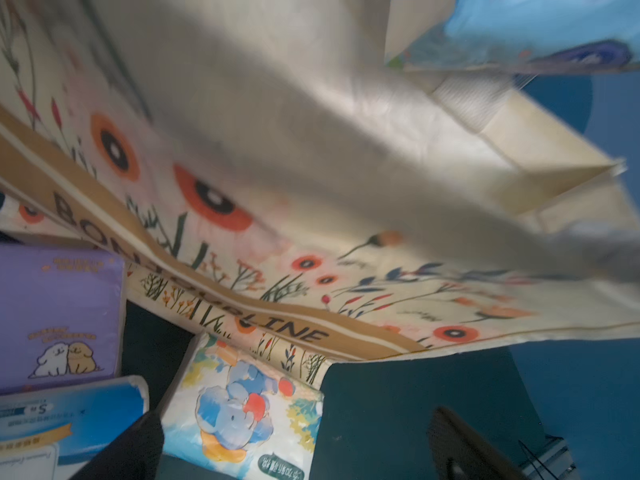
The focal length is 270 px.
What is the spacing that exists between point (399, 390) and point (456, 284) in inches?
13.36

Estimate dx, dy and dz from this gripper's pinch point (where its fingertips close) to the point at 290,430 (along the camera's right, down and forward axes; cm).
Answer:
(-1.9, 10.3, 13.6)

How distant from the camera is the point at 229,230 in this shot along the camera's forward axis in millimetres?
113

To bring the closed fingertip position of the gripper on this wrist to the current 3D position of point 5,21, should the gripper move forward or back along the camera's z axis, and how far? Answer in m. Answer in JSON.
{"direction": "back", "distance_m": 0.020}

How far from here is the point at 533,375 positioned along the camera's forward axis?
580mm

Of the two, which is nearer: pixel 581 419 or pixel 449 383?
pixel 449 383

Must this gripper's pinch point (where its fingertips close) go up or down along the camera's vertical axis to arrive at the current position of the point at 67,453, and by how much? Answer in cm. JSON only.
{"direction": "down", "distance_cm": 6.5}

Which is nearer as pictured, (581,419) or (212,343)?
(212,343)

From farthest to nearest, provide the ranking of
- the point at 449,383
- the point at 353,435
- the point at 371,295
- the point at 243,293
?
the point at 449,383 → the point at 353,435 → the point at 243,293 → the point at 371,295

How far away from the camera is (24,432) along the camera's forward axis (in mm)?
135

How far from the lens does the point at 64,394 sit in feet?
0.503

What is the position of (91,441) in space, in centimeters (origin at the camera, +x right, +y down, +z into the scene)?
(-14.1, 11.6, 15.0)

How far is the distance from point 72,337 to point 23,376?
0.030 metres

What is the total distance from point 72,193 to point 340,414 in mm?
336

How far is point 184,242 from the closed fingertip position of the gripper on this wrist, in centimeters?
8.5

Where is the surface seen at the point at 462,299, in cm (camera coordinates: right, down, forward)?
(6.4, 2.6, 12.8)

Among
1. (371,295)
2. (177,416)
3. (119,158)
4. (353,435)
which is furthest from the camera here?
(353,435)

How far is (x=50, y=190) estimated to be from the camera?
132 millimetres

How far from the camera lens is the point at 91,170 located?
11.2 cm

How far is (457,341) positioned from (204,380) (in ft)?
0.610

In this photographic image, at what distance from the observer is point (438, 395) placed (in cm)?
43.4

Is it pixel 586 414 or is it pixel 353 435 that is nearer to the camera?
pixel 353 435

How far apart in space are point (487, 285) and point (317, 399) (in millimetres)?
206

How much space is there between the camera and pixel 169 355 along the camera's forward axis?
24.8 centimetres

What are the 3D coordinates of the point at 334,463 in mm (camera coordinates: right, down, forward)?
(15, 238, 301)

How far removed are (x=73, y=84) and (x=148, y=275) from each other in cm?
21.2

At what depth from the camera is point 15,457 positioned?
12.9cm
